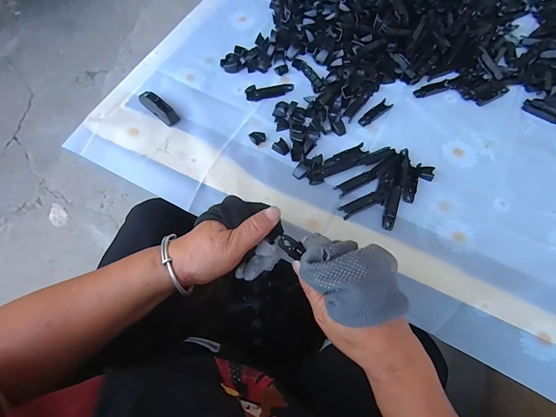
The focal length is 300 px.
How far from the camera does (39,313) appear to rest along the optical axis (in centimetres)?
25.4

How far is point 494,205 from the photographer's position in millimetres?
402

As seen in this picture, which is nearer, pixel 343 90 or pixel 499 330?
pixel 499 330

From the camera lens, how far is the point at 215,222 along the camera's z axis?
0.27m

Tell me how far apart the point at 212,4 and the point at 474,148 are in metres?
0.52

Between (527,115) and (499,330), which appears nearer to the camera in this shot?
(499,330)

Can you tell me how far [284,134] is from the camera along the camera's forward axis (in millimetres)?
441

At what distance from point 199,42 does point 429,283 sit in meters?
0.51

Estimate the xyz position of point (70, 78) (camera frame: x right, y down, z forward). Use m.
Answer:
(-0.727, -0.457, 1.050)

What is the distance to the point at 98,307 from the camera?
262 mm

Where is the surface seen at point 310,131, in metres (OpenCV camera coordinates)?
(0.048, -0.113, 0.439)

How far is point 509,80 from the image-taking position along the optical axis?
492 millimetres

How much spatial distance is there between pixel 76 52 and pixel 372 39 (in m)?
1.11

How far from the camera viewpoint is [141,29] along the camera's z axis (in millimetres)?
1177

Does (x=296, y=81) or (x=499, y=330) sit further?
(x=296, y=81)

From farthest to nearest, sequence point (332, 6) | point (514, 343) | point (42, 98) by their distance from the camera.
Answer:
1. point (42, 98)
2. point (332, 6)
3. point (514, 343)

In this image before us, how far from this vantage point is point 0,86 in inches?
39.83

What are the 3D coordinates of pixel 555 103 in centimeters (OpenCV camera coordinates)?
(43.0, -16.3, 46.5)

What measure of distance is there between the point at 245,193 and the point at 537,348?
39.0cm

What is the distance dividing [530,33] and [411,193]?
1.405 ft

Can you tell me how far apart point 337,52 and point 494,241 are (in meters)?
0.36

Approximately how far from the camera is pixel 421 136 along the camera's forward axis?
454 millimetres

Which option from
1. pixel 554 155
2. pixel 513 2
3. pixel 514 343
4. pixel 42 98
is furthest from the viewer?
pixel 42 98
